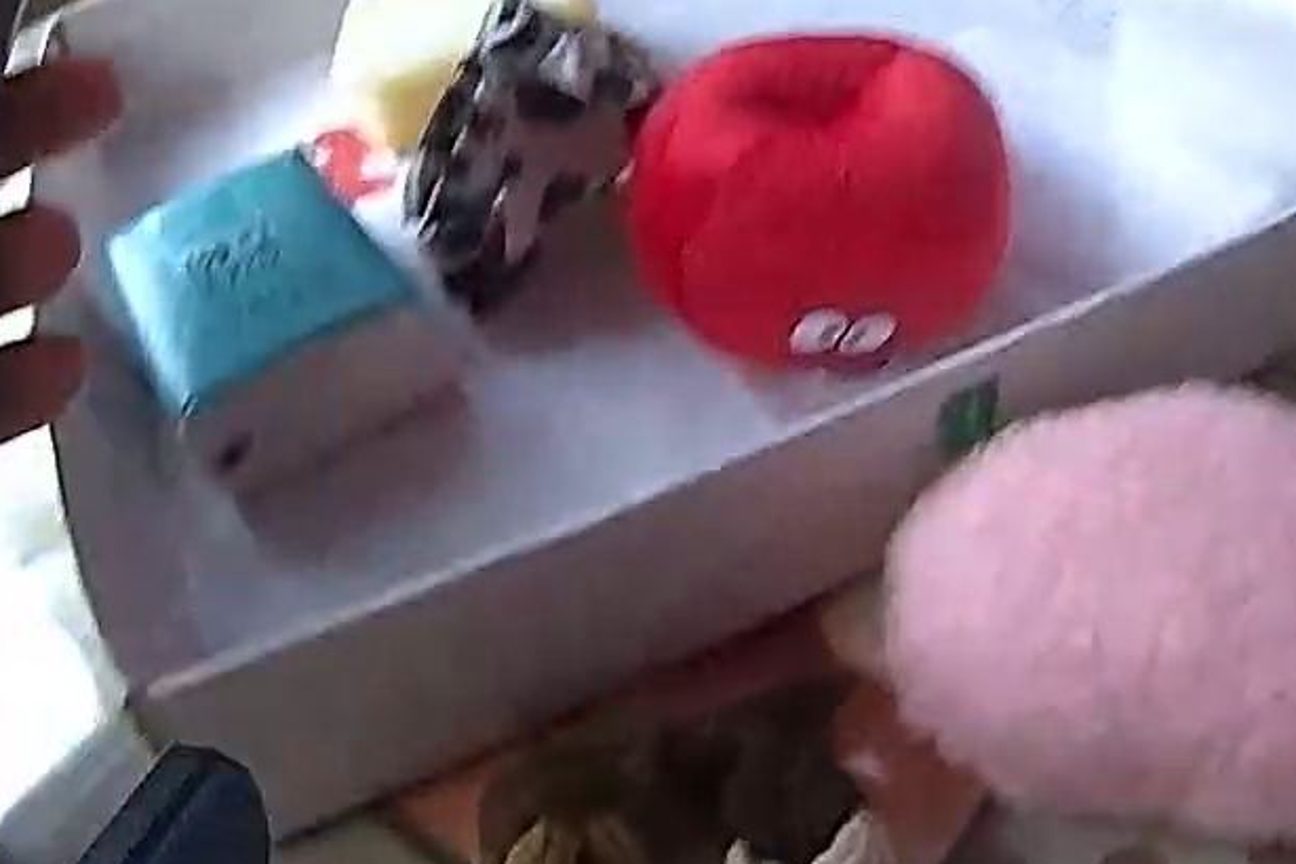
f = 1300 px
From this photo, how wide is the red plush?
=> 6.3 centimeters
Say the depth of the red plush.
=> 19.9 centimeters
